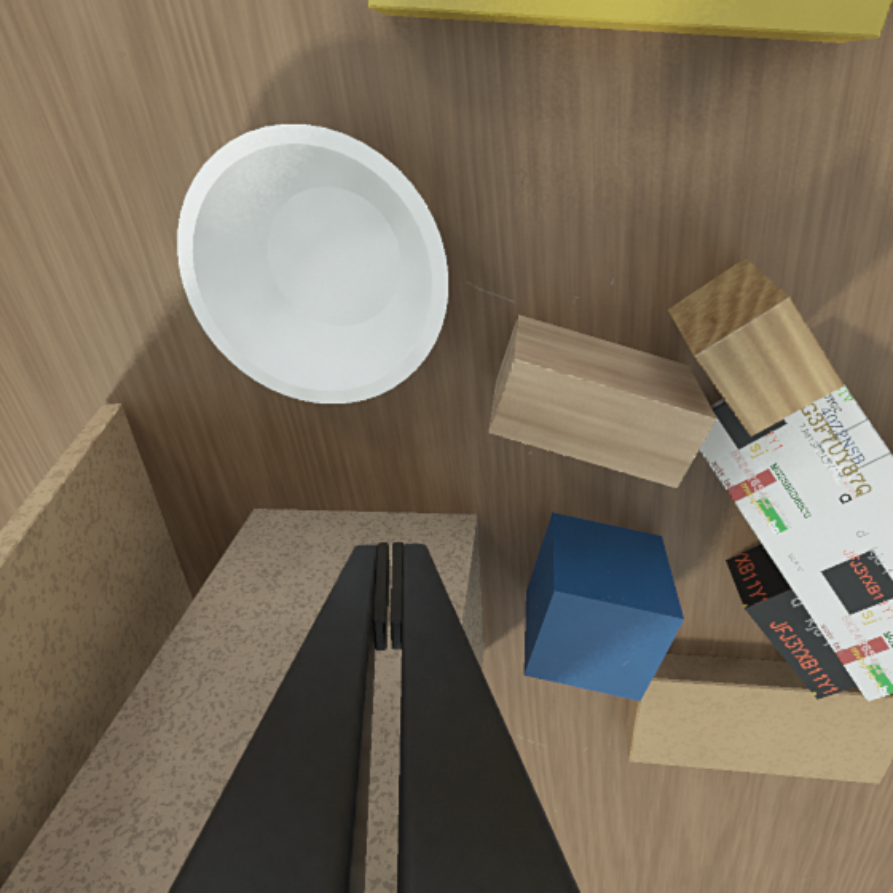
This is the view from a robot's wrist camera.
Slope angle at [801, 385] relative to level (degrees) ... 0°
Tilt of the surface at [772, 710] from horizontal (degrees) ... 0°
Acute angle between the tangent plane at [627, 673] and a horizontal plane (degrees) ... 0°
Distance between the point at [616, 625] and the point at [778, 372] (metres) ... 0.095m
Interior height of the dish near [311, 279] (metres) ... 0.022m
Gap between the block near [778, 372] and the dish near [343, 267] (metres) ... 0.066m
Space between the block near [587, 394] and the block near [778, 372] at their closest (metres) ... 0.004m
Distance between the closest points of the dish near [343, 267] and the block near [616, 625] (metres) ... 0.081m
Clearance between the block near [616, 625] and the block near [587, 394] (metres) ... 0.044m
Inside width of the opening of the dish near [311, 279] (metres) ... 0.070m
